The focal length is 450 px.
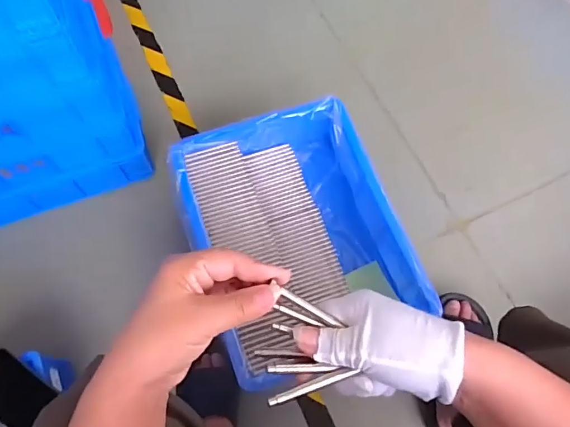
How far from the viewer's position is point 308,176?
0.824 m

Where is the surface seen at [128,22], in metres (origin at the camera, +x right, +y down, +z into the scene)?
(-0.381, -0.467, 1.087)

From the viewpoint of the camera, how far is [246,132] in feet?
2.448

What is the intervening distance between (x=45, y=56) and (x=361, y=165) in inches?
19.01

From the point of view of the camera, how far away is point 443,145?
3.079 ft

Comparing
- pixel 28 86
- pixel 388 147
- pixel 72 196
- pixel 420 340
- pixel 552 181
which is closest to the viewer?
pixel 420 340

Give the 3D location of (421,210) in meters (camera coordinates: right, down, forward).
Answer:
(0.291, -0.007, 0.950)

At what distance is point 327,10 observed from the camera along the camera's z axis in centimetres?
107.9

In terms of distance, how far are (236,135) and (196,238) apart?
18.9 cm

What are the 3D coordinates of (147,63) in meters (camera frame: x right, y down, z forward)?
(-0.322, -0.350, 1.044)

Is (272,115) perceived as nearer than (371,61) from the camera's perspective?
Yes

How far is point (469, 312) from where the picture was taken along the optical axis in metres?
0.769

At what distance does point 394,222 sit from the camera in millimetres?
678

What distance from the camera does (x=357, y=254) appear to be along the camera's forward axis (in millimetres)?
769

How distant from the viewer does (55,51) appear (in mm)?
601

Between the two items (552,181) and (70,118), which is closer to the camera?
(70,118)

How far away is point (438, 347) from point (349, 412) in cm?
53.8

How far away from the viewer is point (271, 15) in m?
1.113

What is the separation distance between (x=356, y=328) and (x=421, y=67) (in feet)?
2.728

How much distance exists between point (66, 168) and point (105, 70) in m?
0.219

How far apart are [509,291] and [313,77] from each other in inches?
25.89

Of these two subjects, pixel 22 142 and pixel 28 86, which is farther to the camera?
pixel 22 142

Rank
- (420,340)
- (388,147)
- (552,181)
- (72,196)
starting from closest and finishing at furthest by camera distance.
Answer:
(420,340), (552,181), (72,196), (388,147)
